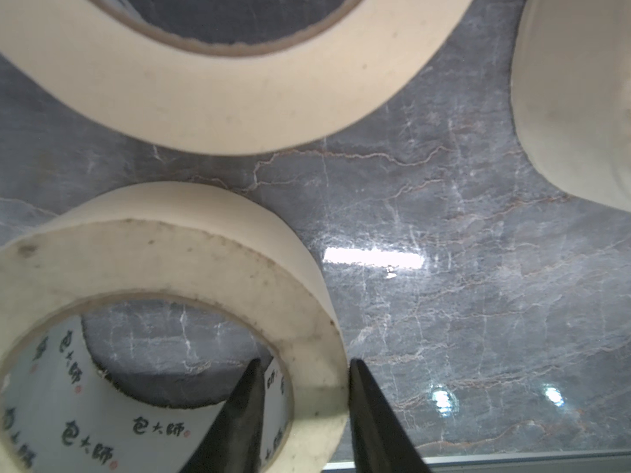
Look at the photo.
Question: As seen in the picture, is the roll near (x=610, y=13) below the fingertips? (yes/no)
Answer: No

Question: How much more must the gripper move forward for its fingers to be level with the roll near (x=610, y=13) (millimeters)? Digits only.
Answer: 25

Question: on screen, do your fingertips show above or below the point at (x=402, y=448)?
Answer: Above

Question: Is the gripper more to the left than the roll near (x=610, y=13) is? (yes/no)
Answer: Yes

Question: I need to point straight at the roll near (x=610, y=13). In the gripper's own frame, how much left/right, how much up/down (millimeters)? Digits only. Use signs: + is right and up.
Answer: [79, 97]

